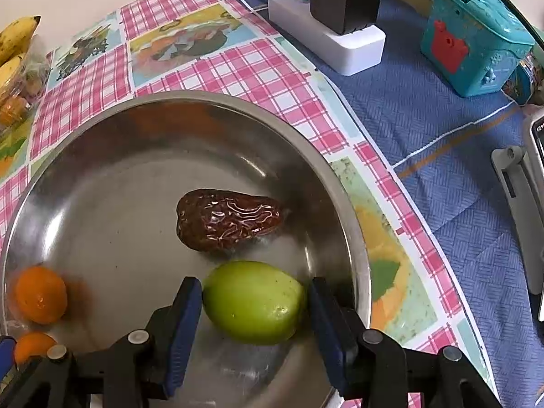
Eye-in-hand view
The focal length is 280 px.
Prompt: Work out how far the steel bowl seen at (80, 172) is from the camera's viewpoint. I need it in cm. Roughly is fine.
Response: 17 cm

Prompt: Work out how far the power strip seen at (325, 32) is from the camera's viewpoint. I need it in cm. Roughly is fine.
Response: 18 cm

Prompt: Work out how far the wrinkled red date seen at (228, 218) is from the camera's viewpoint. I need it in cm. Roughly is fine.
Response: 14 cm

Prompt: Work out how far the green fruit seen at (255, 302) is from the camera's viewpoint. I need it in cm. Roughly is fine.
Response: 11 cm

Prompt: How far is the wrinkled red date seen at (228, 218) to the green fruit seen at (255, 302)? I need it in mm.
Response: 45 mm

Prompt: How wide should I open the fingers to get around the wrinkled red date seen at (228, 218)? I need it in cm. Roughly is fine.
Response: 3 cm

